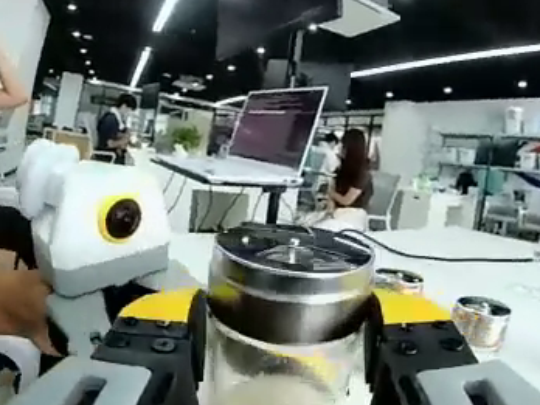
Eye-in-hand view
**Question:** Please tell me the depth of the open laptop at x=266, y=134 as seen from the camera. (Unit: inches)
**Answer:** Looks like 35.3 in.

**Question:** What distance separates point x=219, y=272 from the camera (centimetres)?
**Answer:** Close to 10.7 cm.

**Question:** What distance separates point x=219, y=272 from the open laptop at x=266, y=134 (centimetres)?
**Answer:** That's roughly 81.8 cm.

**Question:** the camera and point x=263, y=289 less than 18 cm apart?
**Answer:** Yes.

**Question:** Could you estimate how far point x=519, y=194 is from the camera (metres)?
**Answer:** That's 3.801 m.

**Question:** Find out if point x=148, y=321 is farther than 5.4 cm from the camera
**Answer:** Yes.

